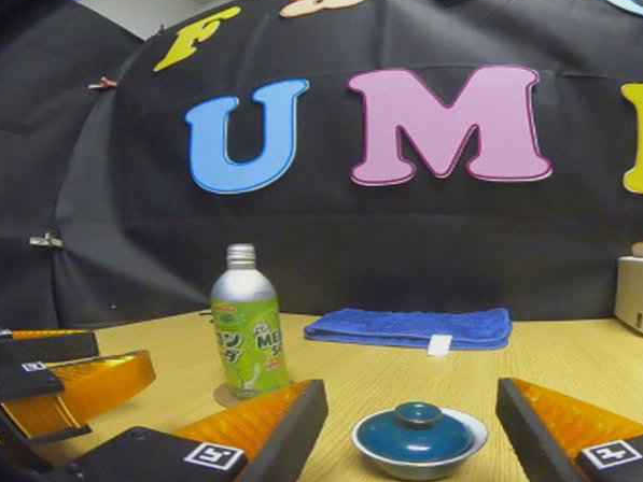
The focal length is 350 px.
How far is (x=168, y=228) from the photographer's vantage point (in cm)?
77.0

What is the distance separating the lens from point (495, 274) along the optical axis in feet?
1.95

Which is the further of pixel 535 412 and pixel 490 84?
pixel 490 84

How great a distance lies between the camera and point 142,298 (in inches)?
28.88

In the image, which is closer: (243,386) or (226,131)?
(243,386)

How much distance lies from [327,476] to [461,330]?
0.42 meters

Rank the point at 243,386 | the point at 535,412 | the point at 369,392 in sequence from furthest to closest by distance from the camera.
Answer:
1. the point at 369,392
2. the point at 243,386
3. the point at 535,412

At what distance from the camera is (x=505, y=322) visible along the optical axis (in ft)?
1.77

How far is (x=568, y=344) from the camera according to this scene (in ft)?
1.35

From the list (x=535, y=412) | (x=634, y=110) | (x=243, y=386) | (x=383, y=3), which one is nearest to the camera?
(x=535, y=412)

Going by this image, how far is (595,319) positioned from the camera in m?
0.53

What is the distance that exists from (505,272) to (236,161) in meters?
0.62

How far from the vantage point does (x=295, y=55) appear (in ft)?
2.21

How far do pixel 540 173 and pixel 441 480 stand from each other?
585 millimetres

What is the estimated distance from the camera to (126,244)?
74.1 centimetres

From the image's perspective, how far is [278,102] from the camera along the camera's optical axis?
2.227 ft

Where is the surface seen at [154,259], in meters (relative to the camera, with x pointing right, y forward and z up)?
(-0.409, 0.756, -0.043)

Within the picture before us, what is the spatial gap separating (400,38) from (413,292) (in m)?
0.62

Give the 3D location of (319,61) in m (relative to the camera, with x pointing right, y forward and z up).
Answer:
(-0.032, 0.662, 0.445)

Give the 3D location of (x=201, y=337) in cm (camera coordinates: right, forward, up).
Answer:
(-23.1, 58.6, -19.2)

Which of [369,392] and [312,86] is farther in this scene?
[312,86]

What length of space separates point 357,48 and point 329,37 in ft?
0.28

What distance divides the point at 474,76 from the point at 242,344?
2.087 feet
